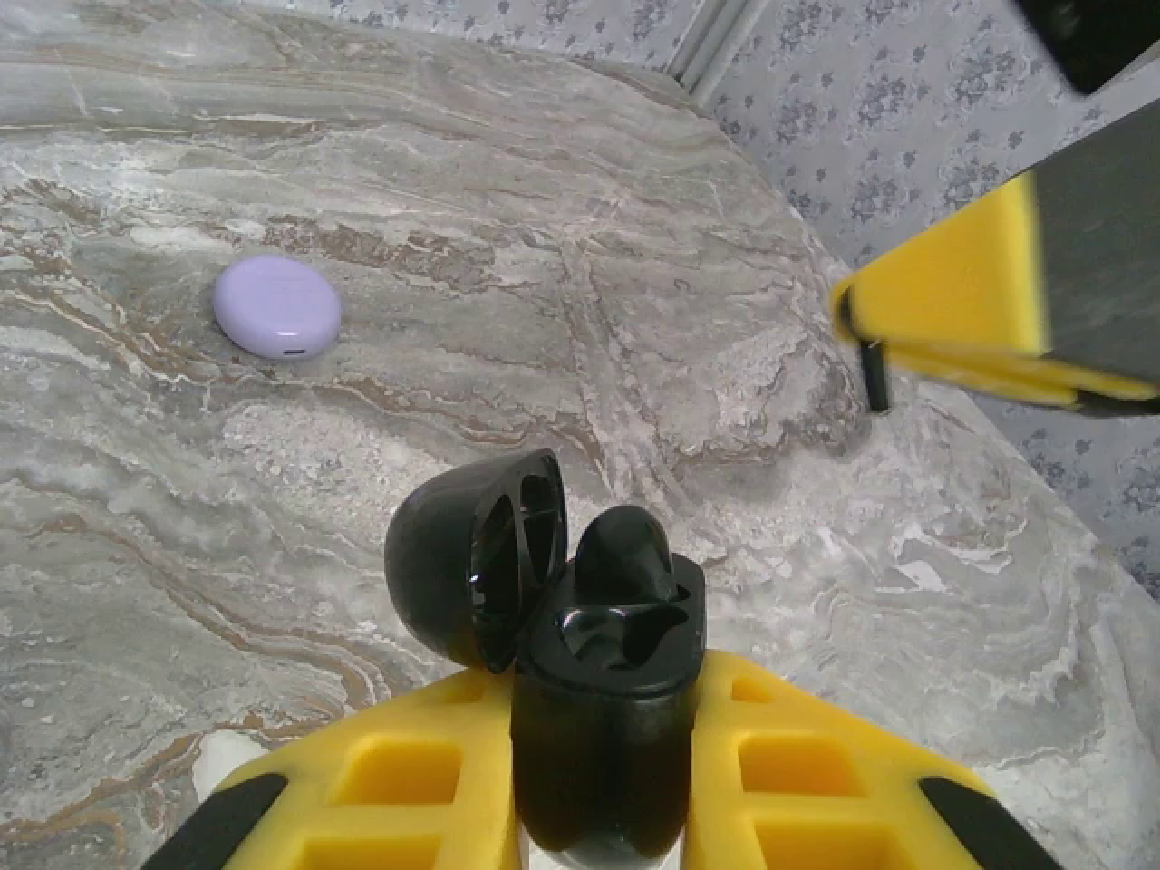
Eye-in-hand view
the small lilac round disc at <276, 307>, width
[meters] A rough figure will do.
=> 0.05
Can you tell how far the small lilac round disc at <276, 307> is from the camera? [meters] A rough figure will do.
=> 0.28
